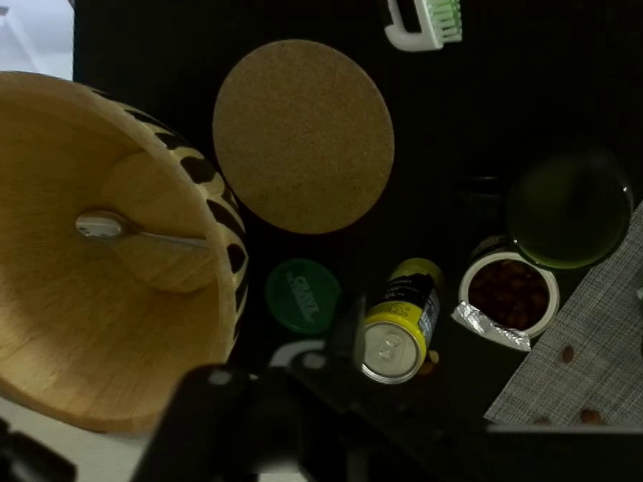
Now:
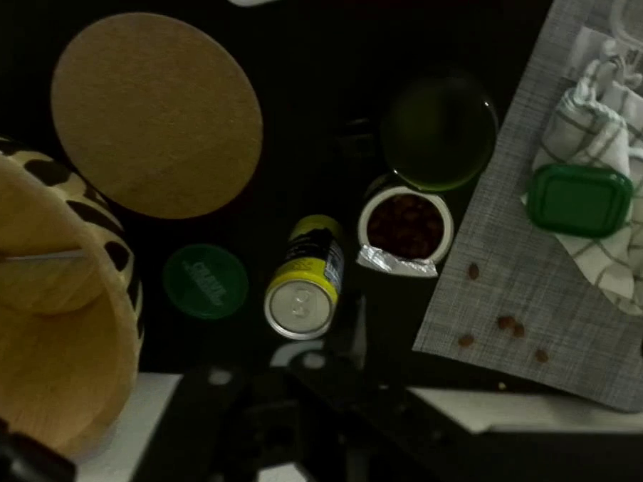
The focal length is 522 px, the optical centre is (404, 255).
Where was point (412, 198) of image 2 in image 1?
[523, 266]
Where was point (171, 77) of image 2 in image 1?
[322, 104]
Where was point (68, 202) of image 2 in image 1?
[207, 201]
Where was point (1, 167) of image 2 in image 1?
[161, 158]
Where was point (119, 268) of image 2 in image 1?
[234, 269]
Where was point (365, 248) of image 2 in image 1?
[463, 304]
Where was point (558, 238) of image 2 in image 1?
out of view
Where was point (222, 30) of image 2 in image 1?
[378, 70]
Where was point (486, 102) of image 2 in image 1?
[625, 188]
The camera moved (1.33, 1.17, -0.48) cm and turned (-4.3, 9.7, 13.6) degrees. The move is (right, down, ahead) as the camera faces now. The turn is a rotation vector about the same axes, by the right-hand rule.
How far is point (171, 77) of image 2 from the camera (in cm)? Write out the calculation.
Same point in image 1: (322, 104)
Lens distortion: small
Without the rotation = (322, 104) rotated by (4.3, -9.7, -13.6) degrees = (184, 89)
Parallax in x = 184 − 171 = 13 px
Pixels from centre = 184 − 404 = -220 px
Depth = (focal length × move right − pixels from centre × move ahead) ÷ parallax = (522 × 1.33 − (-220) × (-0.48)) ÷ 13 = (694.26 − 105.6) ÷ 13 = 588.66 ÷ 13 = 45.3 cm
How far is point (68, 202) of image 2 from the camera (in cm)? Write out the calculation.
Same point in image 1: (207, 201)
Lens distortion: small
Without the rotation = (207, 201) rotated by (4.3, -9.7, -13.6) degrees = (84, 219)
Parallax in y = 219 − 202 = 17 px
Pixels from centre = 219 − 255 = -36 px
Depth = (focal length × move down − pixels from centre × move ahead) ÷ parallax = (522 × 1.17 − (-36) × (-0.48)) ÷ 17 = (610.74 − 17.28) ÷ 17 = 593.46 ÷ 17 = 34.9 cm
